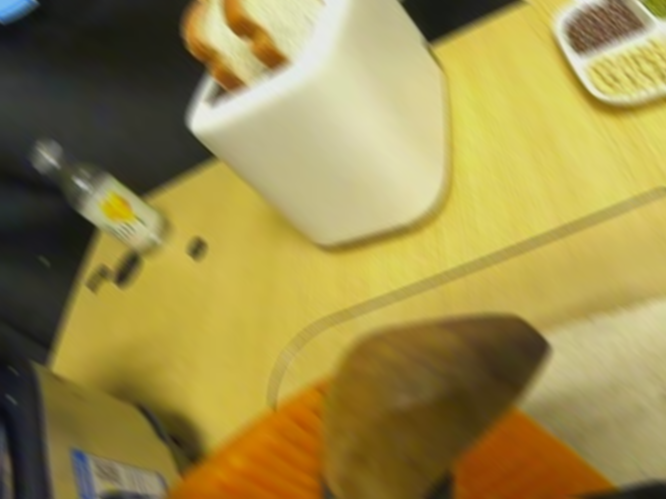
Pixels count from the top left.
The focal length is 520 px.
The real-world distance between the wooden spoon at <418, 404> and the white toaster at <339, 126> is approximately 23.9 centimetres.
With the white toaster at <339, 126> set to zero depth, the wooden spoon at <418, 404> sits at -20.6 centimetres.
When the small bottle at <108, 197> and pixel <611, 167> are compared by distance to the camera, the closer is pixel <611, 167>.
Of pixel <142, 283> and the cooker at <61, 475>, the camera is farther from pixel <142, 283>.
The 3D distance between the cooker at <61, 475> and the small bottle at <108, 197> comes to 43.1 centimetres.
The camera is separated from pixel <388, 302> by 35.5 centimetres.
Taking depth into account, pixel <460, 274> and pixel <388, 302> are 5.6 centimetres apart.
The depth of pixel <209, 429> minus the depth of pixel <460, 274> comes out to 5.2 centimetres.
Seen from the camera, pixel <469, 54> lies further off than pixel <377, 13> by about 11.6 centimetres.
